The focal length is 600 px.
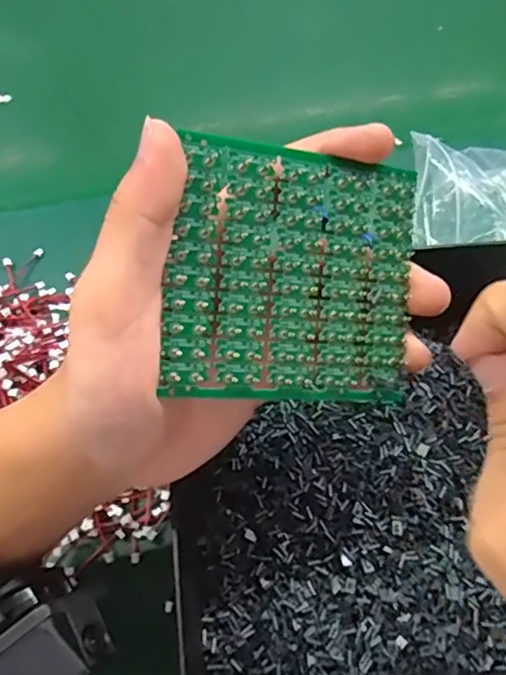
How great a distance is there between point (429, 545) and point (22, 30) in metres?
0.726

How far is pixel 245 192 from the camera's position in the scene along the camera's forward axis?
193 mm

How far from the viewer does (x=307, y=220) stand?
200mm

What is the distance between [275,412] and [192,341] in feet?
0.403

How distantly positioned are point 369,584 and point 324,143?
0.616 feet

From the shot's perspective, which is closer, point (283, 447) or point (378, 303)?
point (378, 303)

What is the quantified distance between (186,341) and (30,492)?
0.242ft

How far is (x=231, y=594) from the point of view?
0.900 ft

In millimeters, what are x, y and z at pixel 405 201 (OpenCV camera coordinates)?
(55, -49, 213)

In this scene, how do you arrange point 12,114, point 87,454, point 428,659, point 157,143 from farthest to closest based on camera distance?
1. point 12,114
2. point 428,659
3. point 87,454
4. point 157,143

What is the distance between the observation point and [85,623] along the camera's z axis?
219mm

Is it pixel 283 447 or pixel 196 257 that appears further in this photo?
pixel 283 447

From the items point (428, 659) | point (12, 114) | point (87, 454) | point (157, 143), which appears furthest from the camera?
point (12, 114)

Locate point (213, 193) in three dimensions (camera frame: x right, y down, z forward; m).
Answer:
(-0.013, -0.045, 0.189)

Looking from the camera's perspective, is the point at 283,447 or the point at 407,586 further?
the point at 283,447

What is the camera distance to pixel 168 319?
0.185 metres

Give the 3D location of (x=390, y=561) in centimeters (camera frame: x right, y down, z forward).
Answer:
(6.1, 9.9, 26.8)

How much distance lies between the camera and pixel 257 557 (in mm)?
277

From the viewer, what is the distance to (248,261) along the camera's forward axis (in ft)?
0.637

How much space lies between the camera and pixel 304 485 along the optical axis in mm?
284

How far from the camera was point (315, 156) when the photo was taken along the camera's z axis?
201mm

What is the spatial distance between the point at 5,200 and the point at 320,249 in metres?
0.296

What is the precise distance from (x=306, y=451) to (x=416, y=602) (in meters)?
0.080
